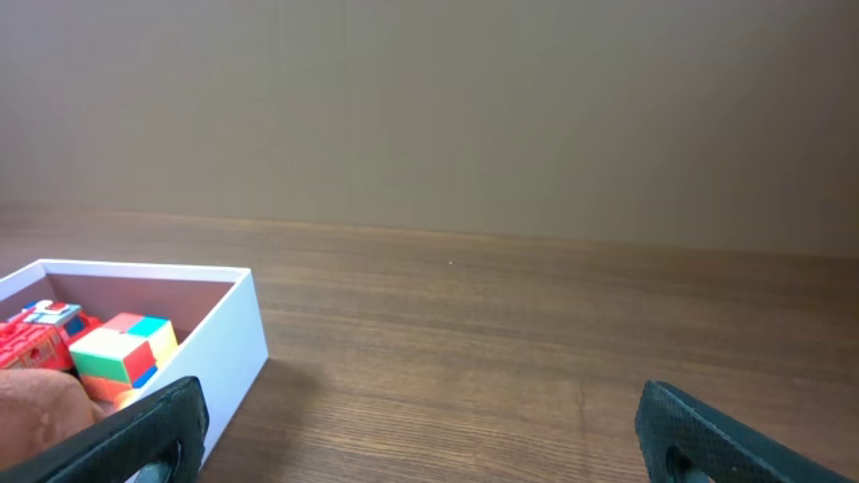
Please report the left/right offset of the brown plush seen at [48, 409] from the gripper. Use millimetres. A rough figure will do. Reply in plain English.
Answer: Something like 217 mm left.
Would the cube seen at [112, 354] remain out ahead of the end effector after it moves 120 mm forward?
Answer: yes
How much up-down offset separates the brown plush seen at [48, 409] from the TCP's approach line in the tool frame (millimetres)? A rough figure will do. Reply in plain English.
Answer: Jog 121 mm down.
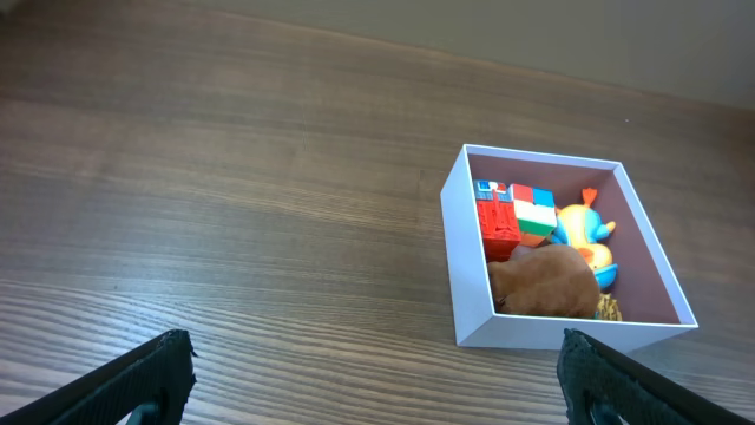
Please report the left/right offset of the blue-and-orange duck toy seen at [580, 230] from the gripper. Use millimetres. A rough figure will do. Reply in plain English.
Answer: Something like 229 mm right.
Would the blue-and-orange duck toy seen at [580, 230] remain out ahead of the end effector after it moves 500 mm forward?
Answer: no
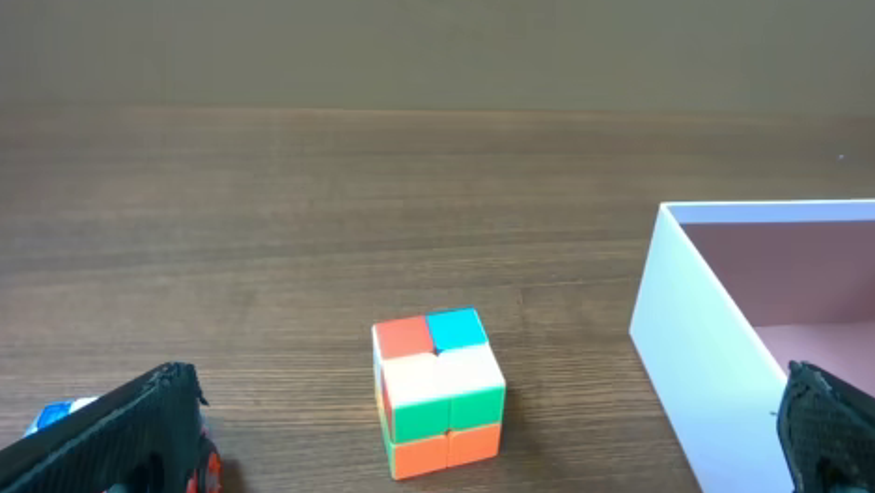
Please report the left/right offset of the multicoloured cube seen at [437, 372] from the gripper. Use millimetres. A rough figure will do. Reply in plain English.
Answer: Something like 24 mm left.
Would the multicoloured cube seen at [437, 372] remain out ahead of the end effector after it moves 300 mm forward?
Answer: no
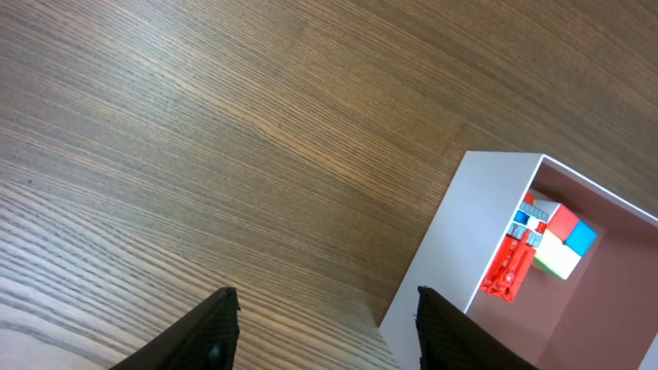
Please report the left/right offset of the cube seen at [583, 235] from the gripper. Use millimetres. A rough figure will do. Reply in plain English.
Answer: Something like 219 mm right.
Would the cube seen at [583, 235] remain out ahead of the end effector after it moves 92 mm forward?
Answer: yes
